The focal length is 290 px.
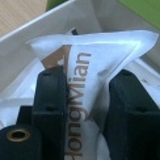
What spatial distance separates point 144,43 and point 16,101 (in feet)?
0.22

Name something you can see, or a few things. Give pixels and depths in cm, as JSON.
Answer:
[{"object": "white packet", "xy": [87, 70], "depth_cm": 9.9}]

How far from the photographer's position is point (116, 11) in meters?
0.16

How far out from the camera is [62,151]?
0.262 ft

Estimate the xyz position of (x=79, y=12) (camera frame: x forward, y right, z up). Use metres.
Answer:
(0.156, -0.001, 0.037)

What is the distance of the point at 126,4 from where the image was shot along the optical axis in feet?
0.43

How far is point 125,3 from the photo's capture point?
132 mm

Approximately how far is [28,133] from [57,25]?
86 millimetres

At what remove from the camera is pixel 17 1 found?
1.008ft

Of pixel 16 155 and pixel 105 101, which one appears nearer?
pixel 16 155

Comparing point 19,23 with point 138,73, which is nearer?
point 138,73

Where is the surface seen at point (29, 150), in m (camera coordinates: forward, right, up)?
(0.067, -0.012, -0.017)

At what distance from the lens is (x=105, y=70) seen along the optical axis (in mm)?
99

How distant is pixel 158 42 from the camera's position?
0.523 ft

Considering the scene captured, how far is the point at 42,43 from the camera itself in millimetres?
112

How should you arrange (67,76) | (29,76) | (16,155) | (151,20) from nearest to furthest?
(16,155) → (67,76) → (151,20) → (29,76)

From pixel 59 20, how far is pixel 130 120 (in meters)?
0.08

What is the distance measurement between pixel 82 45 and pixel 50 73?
0.050ft
